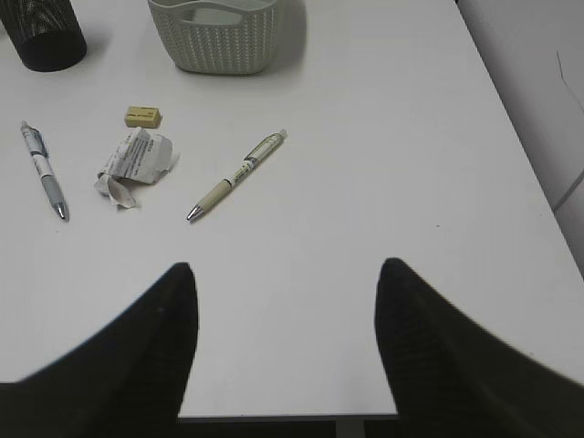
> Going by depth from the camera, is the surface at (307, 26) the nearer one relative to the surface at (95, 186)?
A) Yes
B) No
B
